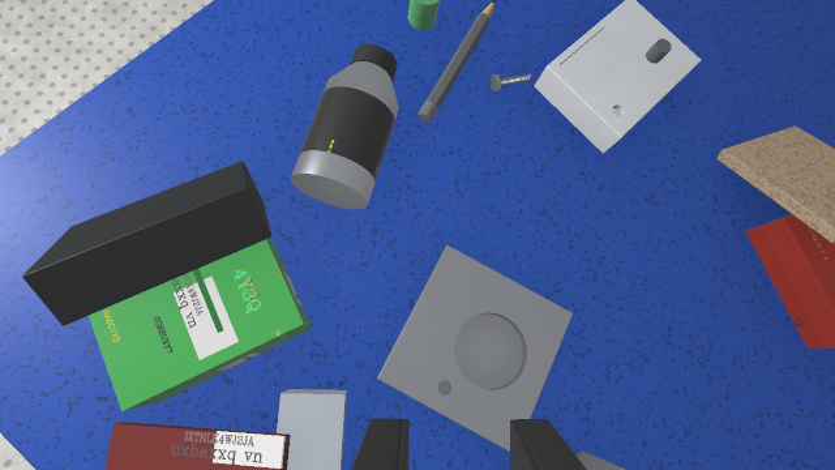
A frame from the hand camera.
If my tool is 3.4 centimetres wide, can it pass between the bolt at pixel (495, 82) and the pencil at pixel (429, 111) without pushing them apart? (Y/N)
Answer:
N
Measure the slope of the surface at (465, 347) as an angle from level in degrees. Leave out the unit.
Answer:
0
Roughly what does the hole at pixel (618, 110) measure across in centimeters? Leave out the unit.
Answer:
0.9
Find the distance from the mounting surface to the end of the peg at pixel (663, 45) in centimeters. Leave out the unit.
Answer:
1.2
